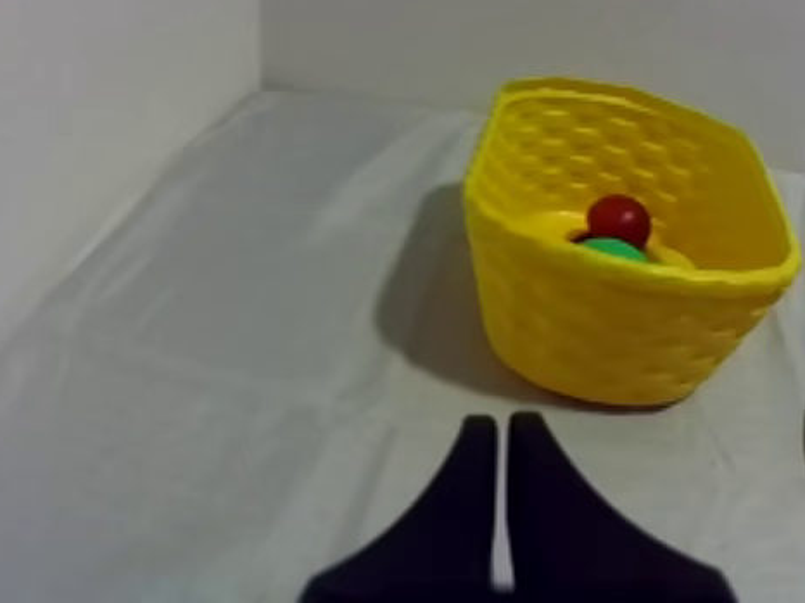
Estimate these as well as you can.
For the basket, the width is 158 millimetres.
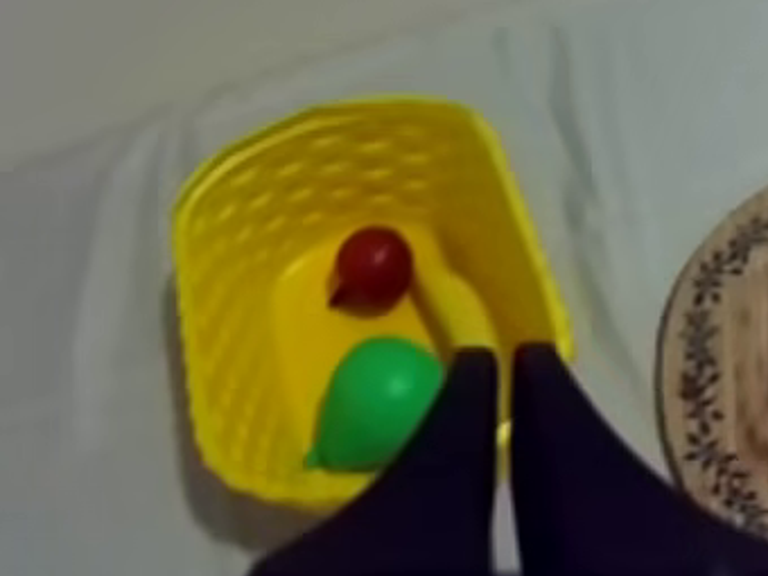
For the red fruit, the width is 51 millimetres.
